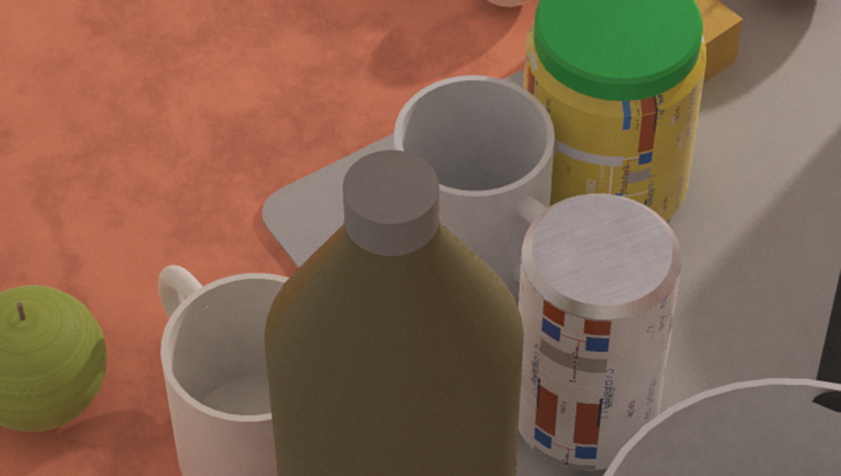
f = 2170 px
From the camera's viewpoint, is the jar seen at <619, 95> closer in than the spot at pixel <814, 78>?

yes

does the spot at pixel <501, 46> sit closer to the lens than the can seen at <594, 326> does

no

Could you estimate how far the spot at pixel <570, 226> is from the camera?

90.1 centimeters

